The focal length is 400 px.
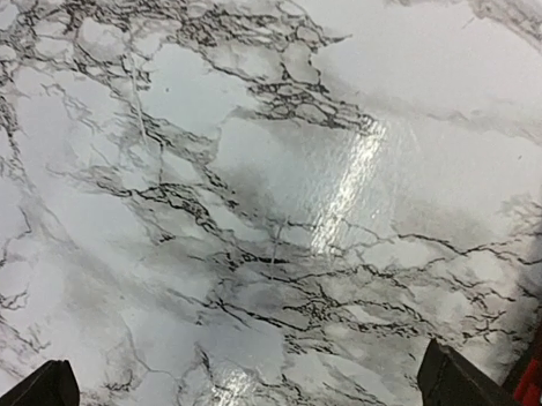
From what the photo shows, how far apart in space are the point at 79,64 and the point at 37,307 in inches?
5.58

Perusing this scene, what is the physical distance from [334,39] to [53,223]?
0.588ft

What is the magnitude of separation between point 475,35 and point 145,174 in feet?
0.641

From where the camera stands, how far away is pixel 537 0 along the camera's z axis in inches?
7.45

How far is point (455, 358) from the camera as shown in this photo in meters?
0.086

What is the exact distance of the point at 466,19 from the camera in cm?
19.0

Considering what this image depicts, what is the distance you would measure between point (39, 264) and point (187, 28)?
0.154 meters

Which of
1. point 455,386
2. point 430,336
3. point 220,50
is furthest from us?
point 220,50

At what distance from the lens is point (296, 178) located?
188 millimetres

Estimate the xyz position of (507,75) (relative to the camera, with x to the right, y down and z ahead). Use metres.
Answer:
(0.132, -0.068, 0.186)

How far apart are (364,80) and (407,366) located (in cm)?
14.2

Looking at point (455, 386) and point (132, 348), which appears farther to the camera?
point (132, 348)

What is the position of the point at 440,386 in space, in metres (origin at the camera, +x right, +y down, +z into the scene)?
(0.043, 0.046, 0.086)

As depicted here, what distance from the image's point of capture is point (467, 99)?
0.186 metres

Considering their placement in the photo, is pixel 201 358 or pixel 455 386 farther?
pixel 201 358

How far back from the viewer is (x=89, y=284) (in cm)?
18.9

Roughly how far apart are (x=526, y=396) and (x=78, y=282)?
22.6cm

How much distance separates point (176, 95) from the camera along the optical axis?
19.6 centimetres

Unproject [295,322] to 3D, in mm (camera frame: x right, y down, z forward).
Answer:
(12, 56, 181)

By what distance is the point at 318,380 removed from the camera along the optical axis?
17.7cm

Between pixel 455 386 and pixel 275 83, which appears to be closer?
pixel 455 386

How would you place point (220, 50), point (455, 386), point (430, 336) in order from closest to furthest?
1. point (455, 386)
2. point (430, 336)
3. point (220, 50)

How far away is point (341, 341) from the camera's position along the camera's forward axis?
0.179 m
